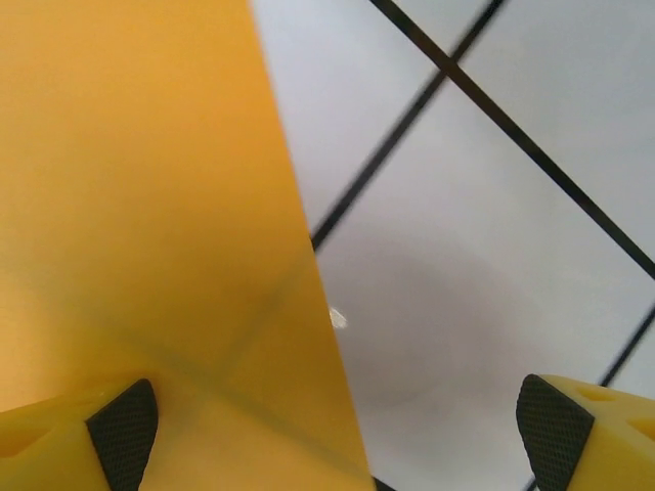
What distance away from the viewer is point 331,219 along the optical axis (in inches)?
4.00

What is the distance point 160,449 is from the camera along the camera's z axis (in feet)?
0.324

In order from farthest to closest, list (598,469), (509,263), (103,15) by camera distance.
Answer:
(509,263), (103,15), (598,469)

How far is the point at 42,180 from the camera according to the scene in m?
0.087

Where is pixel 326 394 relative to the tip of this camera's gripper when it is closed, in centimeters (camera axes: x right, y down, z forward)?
(-0.2, 0.4, 1.3)

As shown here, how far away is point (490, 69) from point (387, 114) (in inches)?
1.24

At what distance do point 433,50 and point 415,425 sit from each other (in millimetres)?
101

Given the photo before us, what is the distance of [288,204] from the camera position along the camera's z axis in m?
0.099

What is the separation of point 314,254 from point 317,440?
5.0cm

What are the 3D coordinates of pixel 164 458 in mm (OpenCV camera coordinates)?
(-40, 52, 99)

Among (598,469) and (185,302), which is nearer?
(598,469)

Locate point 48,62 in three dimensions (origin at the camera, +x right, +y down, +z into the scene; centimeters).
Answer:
(-5.9, -4.0, 8.5)

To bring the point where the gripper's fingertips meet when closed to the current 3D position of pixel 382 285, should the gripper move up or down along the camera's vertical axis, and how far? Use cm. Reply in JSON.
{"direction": "up", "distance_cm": 2.5}

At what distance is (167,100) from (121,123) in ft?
0.037

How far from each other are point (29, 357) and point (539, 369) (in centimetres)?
13.5

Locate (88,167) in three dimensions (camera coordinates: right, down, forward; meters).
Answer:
(-0.053, -0.018, 0.089)

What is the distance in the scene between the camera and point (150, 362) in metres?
0.096

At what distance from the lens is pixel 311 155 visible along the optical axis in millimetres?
99

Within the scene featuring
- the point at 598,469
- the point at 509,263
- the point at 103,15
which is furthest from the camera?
the point at 509,263

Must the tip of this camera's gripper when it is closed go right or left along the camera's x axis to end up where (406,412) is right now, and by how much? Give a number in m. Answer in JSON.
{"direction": "right", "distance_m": 0.020}

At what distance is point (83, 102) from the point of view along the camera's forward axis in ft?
0.287

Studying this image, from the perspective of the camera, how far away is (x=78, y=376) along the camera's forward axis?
9.3 cm

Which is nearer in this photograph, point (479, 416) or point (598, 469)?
point (598, 469)

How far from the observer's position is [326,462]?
0.356 feet

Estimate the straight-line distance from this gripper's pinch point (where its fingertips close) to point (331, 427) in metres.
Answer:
0.019

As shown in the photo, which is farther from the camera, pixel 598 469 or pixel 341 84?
pixel 341 84

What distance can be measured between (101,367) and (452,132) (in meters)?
0.105
